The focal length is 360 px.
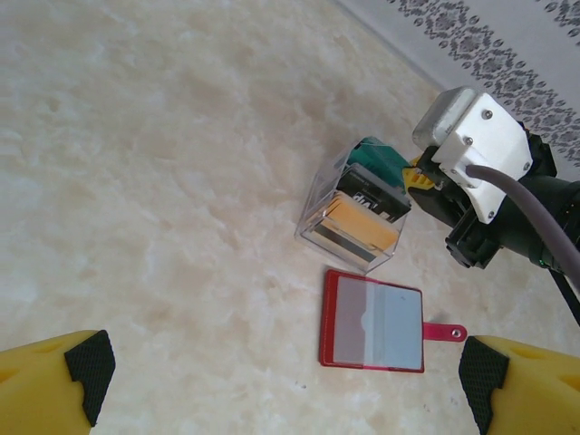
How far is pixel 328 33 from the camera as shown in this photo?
0.523 metres

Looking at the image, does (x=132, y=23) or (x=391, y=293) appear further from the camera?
(x=391, y=293)

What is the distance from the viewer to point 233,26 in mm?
441

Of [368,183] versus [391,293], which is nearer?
[368,183]

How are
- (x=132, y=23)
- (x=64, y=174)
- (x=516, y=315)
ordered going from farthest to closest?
1. (x=516, y=315)
2. (x=132, y=23)
3. (x=64, y=174)

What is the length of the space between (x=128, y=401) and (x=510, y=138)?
342 mm

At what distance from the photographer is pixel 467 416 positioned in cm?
46.3

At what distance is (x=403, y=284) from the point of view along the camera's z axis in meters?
0.470

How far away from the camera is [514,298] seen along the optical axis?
57.9 centimetres

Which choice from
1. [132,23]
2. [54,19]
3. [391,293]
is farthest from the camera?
[391,293]

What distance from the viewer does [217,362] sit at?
330 millimetres

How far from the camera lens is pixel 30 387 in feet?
0.216

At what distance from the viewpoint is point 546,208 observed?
22.2 centimetres

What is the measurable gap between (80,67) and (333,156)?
0.296 m

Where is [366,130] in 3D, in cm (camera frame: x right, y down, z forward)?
(11.8, -13.0, 51.0)

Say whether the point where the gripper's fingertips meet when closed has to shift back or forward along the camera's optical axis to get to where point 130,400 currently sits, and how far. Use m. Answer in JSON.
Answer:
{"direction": "forward", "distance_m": 0.195}

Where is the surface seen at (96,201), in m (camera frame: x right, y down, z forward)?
(-0.167, -0.017, 0.315)

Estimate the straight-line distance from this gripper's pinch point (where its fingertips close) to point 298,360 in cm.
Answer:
29.7

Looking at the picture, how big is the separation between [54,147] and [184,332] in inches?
7.86

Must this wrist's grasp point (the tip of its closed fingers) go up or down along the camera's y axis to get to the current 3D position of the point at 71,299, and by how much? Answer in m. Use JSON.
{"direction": "down", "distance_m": 0.030}

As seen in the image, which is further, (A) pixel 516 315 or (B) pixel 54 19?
(A) pixel 516 315

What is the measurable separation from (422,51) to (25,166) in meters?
0.607

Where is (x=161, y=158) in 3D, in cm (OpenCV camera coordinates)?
(-12.2, -6.2, 35.5)

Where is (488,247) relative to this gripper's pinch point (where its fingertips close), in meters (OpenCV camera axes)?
(0.155, -0.013, 0.176)

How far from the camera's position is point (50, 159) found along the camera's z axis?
30.6 cm

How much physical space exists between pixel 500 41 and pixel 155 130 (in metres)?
0.555

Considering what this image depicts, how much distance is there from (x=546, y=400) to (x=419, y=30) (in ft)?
2.134
